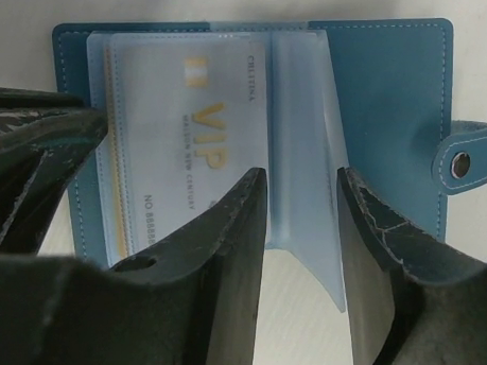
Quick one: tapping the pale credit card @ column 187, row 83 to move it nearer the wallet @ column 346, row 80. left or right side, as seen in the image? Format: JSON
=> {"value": "left"}
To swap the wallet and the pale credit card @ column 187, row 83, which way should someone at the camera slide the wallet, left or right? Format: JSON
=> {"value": "left"}
